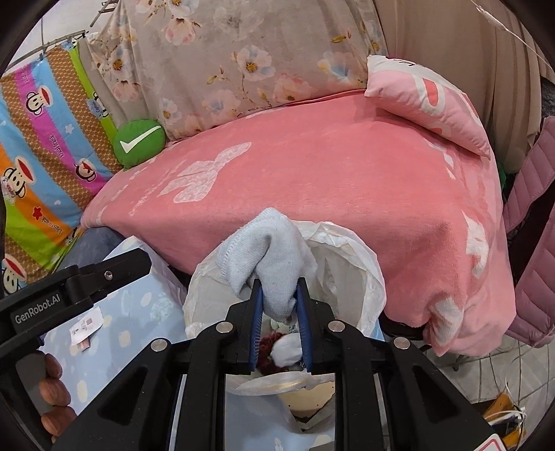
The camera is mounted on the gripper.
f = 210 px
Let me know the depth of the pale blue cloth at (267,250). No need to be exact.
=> approximately 12 cm
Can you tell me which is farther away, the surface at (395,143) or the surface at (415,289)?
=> the surface at (395,143)
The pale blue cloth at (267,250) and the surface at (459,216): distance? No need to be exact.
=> approximately 28 cm
